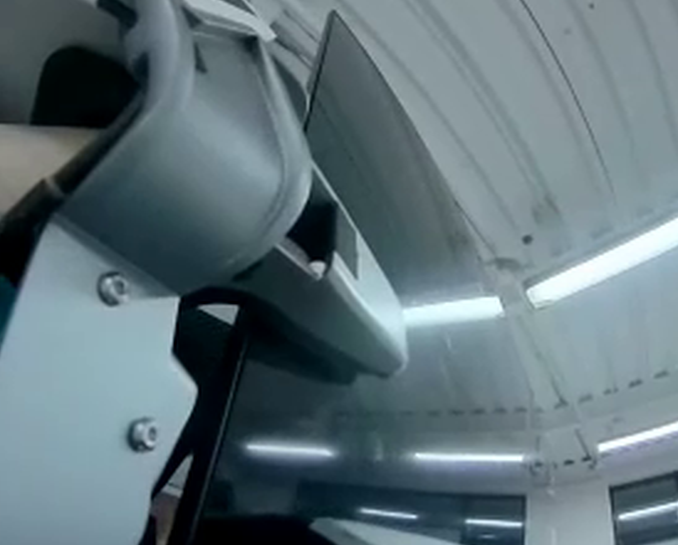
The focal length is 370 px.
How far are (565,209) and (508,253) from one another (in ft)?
1.310

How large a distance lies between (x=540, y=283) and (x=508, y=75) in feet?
3.002

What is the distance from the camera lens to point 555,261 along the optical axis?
2209 mm

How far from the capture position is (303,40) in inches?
57.18

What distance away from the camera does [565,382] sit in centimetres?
312.4

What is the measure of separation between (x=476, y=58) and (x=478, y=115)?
25.3 cm

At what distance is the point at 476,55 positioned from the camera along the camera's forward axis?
1512 mm

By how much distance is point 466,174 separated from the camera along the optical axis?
1.900 meters

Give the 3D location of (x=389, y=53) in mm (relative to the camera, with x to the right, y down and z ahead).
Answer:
(240, -897, 1523)

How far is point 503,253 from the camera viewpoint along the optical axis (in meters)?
2.216

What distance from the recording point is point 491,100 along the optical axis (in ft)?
5.371

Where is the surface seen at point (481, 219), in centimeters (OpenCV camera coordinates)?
(76.0, -29.0, 207.0)

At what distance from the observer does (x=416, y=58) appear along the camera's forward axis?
5.042 feet

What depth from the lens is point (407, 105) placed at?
168.1cm

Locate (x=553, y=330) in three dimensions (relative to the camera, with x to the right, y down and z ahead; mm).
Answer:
(1557, 365, 2665)
